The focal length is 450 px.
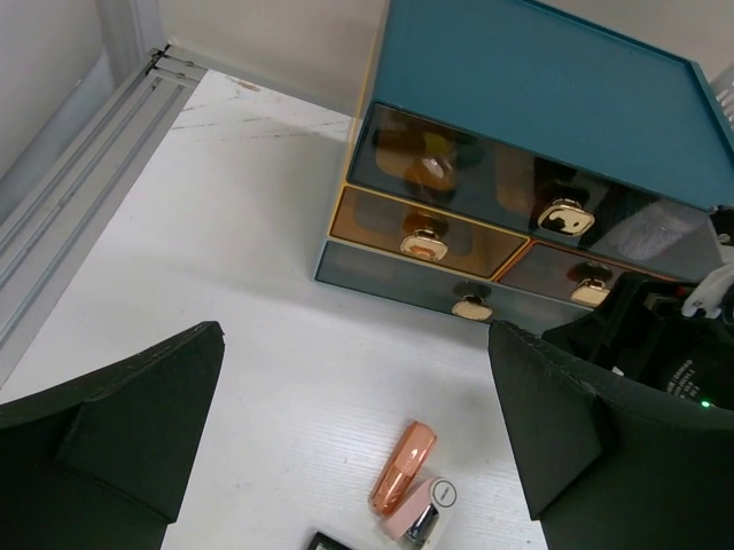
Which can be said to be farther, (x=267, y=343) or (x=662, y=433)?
(x=267, y=343)

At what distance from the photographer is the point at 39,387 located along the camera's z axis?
1.169 ft

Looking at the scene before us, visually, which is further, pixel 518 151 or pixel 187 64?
pixel 187 64

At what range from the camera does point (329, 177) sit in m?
0.557

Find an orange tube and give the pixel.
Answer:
[401,464]

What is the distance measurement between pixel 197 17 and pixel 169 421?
0.633 m

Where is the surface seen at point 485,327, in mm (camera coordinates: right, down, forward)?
(130, 51, 504)

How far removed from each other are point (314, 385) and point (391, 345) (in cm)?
9.1

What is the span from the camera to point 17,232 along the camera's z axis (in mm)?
436

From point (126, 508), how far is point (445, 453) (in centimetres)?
36.5

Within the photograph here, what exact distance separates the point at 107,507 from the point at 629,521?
0.094 m

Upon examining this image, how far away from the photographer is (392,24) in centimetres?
33.2

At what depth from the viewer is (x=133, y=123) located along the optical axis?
53.4 centimetres

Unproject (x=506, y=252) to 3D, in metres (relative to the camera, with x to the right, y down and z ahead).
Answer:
(0.118, -0.025, 0.389)

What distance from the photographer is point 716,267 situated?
36.9 cm

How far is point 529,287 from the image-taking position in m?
0.427

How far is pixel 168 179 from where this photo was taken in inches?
19.26

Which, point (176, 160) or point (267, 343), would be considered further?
point (176, 160)
